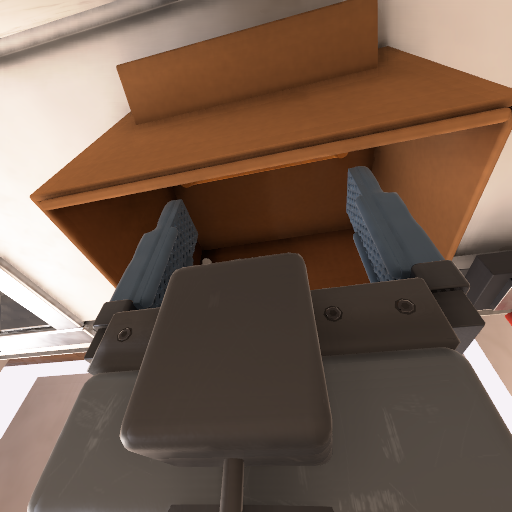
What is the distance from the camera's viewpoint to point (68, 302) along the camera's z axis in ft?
1.799

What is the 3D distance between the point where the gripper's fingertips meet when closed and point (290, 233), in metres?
0.249

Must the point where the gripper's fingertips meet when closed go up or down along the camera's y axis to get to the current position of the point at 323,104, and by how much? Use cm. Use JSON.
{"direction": "up", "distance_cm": 6.5}

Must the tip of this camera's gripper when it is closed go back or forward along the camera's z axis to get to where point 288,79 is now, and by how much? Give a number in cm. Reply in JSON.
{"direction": "forward", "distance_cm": 5.0}

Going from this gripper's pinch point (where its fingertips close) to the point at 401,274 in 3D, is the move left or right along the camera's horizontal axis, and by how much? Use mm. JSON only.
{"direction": "right", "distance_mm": 43}

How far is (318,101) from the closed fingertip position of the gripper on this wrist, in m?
0.081

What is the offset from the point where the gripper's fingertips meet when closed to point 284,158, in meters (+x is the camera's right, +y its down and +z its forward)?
(0.009, -0.019, -0.022)

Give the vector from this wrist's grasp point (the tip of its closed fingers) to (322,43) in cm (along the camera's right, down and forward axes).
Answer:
(4.5, -12.9, 3.9)

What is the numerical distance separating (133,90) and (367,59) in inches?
7.48

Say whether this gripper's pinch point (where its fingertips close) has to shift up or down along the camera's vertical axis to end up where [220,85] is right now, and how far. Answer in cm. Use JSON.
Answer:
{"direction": "up", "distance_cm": 10.9}

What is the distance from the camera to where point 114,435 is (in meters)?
0.057

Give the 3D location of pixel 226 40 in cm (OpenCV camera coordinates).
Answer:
(-2.3, -16.6, 19.8)

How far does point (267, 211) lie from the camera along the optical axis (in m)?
0.371

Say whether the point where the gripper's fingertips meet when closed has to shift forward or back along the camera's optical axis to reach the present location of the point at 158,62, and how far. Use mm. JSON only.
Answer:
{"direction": "forward", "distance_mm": 53}

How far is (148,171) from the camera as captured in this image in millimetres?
146

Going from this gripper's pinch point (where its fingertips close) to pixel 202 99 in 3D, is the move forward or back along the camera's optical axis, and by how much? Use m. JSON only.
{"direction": "forward", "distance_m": 0.061}

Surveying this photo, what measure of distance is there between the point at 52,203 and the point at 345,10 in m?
0.238

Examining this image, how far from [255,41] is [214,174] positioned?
13.5 cm

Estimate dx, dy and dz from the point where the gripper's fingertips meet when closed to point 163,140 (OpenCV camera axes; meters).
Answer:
(-0.070, -0.050, 0.025)

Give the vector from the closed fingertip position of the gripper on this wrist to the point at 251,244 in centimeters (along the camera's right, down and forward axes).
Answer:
(-1.3, 1.3, 25.8)
